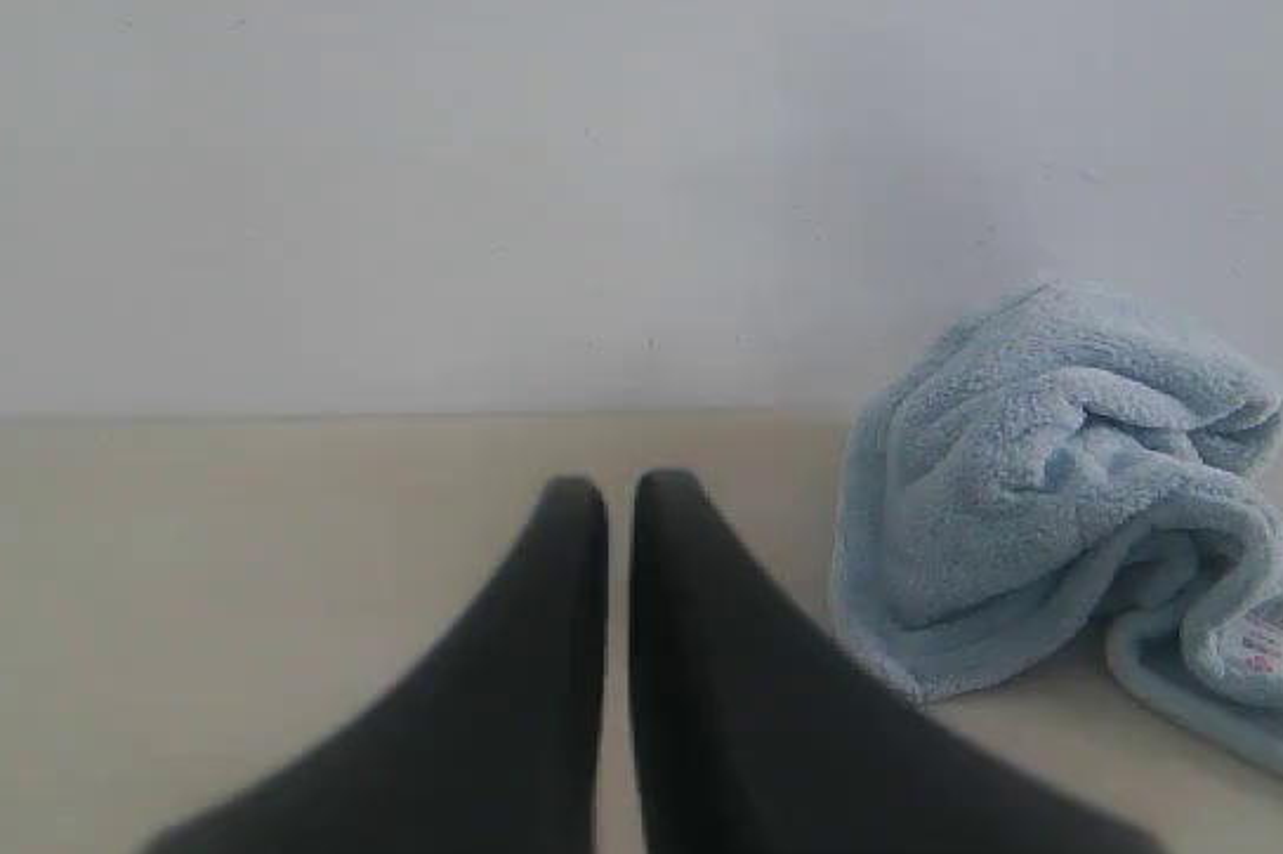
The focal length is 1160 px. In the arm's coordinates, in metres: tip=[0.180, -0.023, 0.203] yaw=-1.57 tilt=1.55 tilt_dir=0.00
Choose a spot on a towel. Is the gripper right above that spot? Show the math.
Towel: at (1060, 482)
Where the gripper would land: below the image
Error right in the image ≈ 0.185 m
Error up in the image ≈ 0.315 m
Image right, in the arm's axes = (cos(yaw), sin(yaw)) = (cos(-1.57), sin(-1.57)) = (0.001, -1.000)
Image up, in the arm's axes = (-sin(yaw), cos(yaw)) = (1.000, 0.001)
Move = error right × image right + error up × image up = 0.185 × (0.001, -1.000) + 0.315 × (1.000, 0.001) = (0.315, -0.185) m
Target = tip + move = (0.180, -0.023) + (0.315, -0.185) = (0.495, -0.208) m
Distance to move = √(0.315² + (-0.185)²) = 0.365 m
Lined up (within 0.02 m)? 0.365 ≥ 0.02, so no
